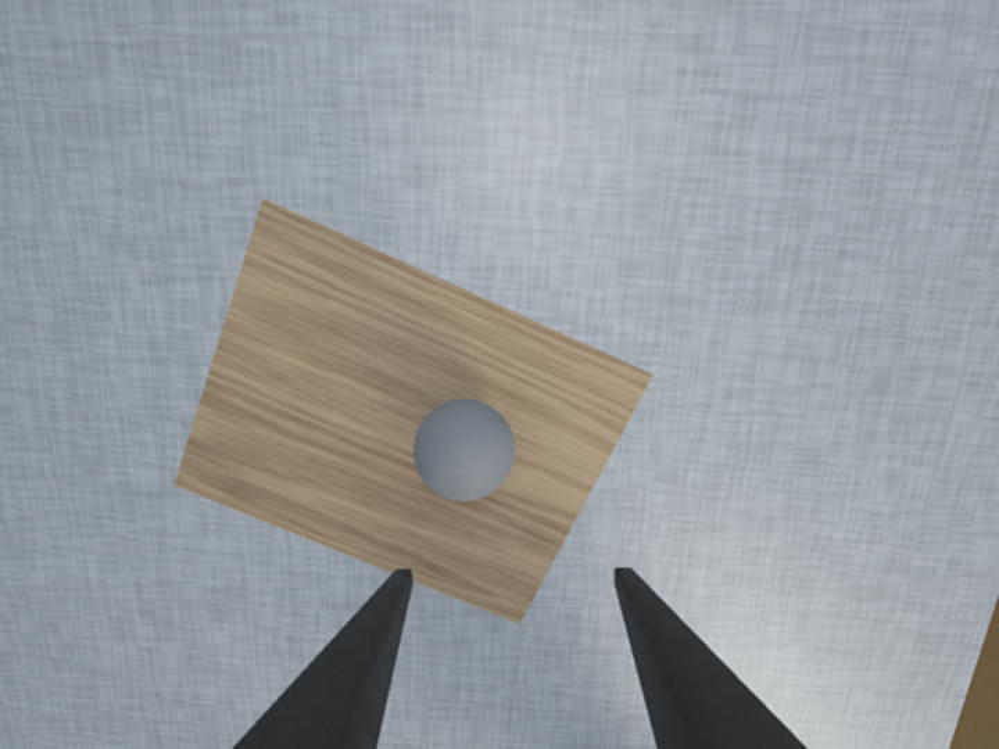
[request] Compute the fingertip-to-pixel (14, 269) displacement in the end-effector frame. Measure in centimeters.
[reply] 34.5 left / 7.1 up / 21.6 forward
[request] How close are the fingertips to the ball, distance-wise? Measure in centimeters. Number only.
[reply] 14.9
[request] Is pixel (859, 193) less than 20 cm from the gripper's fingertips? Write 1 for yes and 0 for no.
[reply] 0
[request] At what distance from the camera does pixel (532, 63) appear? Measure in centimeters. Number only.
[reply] 27.9
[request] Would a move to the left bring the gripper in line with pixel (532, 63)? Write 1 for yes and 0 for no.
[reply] 0
